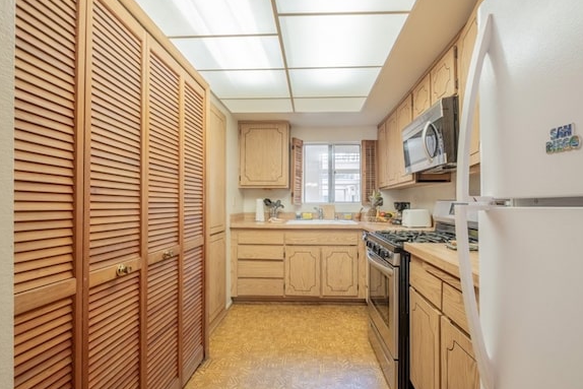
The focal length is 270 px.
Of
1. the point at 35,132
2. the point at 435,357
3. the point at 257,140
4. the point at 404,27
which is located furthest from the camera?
the point at 257,140

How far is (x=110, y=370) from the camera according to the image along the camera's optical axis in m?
1.04

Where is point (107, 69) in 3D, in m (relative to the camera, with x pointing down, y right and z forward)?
(-0.47, -0.69, 1.05)

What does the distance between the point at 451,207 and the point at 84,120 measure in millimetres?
2288

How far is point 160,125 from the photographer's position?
1.42 meters

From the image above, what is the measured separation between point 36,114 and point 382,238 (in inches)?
68.4

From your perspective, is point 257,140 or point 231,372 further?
point 257,140

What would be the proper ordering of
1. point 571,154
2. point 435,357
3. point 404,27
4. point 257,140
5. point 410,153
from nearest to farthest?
point 571,154 → point 435,357 → point 404,27 → point 410,153 → point 257,140

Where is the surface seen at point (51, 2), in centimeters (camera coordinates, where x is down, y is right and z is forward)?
(-56, -70, 82)

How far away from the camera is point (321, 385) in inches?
63.0

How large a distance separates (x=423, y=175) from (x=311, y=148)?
69.5 inches

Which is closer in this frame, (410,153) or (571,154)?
(571,154)

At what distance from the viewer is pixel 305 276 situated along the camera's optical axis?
9.61 feet

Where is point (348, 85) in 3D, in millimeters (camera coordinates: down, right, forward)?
(-940, 505, 2316)

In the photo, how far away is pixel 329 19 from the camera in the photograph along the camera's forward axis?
151cm

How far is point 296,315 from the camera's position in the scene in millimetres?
2674

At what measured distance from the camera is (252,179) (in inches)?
131

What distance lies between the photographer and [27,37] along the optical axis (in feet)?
2.49

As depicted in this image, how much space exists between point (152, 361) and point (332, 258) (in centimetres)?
198

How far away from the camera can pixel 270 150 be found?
3299 millimetres

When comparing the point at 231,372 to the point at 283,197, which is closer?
the point at 231,372

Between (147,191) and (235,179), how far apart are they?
6.41ft

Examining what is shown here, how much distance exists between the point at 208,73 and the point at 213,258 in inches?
63.9
